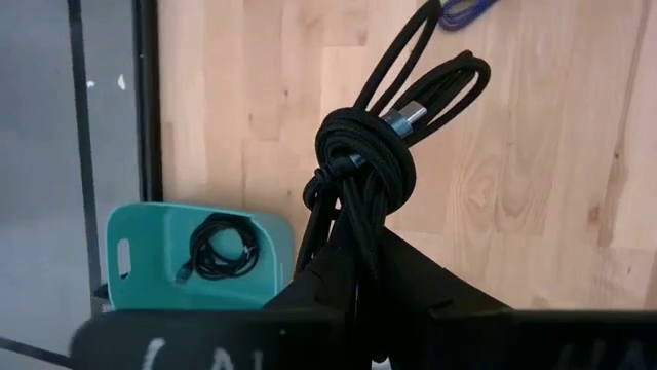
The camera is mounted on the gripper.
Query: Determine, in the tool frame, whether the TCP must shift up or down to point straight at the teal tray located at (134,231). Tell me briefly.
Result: Move the gripper down.
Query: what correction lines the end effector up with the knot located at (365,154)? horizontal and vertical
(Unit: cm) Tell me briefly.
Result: The offset is 0.1 centimetres right and 3.0 centimetres up.
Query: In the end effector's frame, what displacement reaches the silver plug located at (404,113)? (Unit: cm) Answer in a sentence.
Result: The fingertips need to go 1.6 centimetres right, 4.0 centimetres up and 2.2 centimetres forward.
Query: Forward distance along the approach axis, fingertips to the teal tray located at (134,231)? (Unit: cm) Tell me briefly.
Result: Approx. 24.6 centimetres.
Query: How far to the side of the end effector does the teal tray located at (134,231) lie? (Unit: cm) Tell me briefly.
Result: From here, 23.9 centimetres left.
